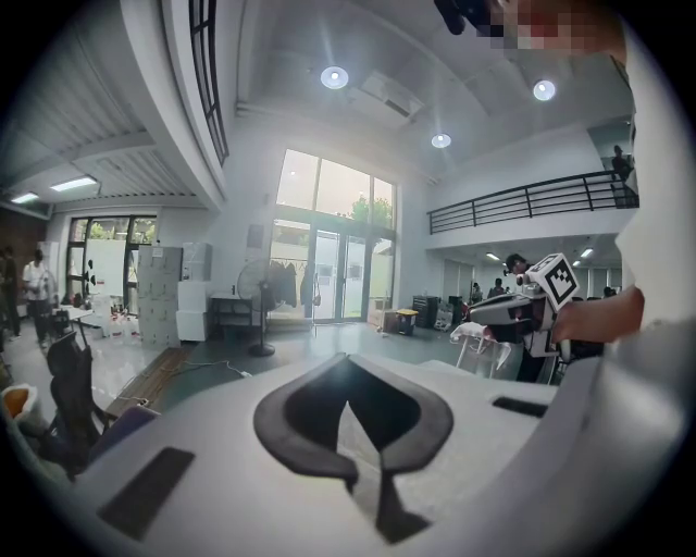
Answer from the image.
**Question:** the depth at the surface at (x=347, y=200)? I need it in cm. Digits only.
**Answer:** 433.0

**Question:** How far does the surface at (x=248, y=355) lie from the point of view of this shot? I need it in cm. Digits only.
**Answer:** 212.7

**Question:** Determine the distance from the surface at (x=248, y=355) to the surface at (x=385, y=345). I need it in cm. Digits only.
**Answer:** 248.1

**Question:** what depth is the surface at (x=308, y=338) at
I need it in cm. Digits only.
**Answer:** 313.7

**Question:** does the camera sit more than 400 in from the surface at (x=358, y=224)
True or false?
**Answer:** false

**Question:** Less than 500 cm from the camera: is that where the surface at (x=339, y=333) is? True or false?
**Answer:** true

